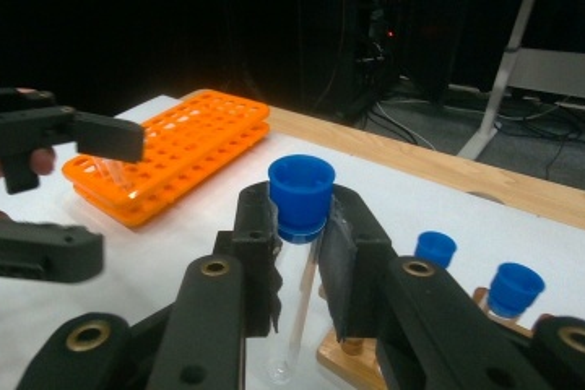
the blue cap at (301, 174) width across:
0.5 in
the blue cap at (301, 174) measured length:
0.8 in
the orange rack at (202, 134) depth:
16.9 in
